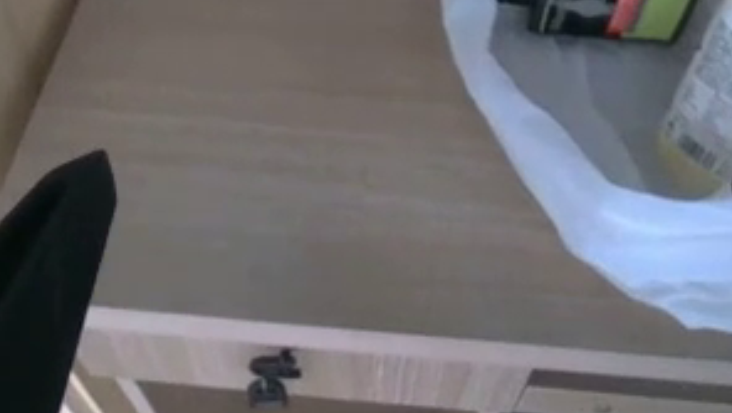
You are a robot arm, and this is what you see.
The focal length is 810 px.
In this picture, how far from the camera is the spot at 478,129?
It's roughly 0.483 meters from the lens.
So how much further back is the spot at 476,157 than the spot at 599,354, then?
Roughly 0.067 meters.
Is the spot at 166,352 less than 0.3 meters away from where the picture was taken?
No
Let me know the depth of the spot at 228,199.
Its depth is about 0.450 meters.
